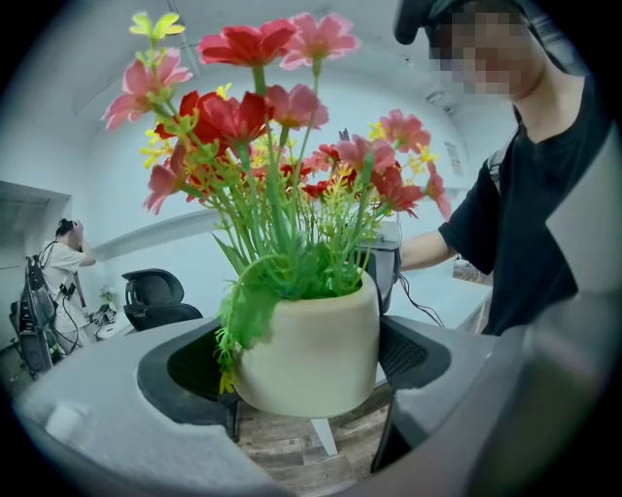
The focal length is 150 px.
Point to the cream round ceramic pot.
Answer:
[321,331]

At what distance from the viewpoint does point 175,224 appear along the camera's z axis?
102.8cm

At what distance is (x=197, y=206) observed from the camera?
0.95m

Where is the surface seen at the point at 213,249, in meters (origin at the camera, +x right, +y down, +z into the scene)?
(-0.811, 0.041, 1.118)

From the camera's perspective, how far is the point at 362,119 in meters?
1.18

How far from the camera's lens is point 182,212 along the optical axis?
0.92 m

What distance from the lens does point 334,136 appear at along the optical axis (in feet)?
3.72

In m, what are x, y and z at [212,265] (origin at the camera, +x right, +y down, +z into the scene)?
(-0.829, 0.175, 1.122)

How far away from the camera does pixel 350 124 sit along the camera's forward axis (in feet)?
3.81

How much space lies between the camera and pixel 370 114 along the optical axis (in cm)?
120.4

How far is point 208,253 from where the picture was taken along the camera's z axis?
43.69 inches
